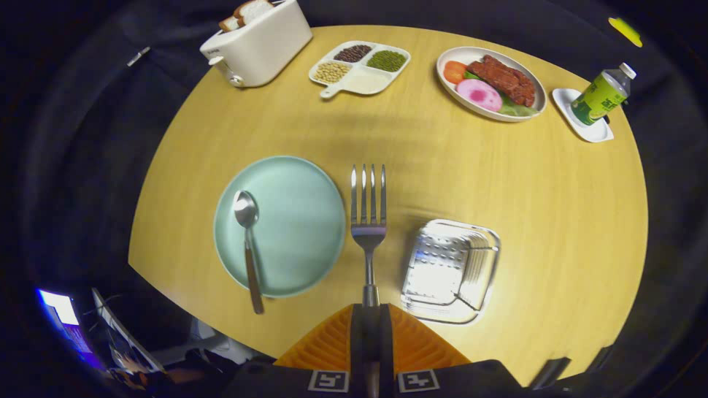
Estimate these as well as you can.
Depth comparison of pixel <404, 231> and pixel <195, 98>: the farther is pixel <195, 98>.
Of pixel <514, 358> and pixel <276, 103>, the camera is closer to pixel <514, 358>.
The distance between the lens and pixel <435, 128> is 13.0 inches.
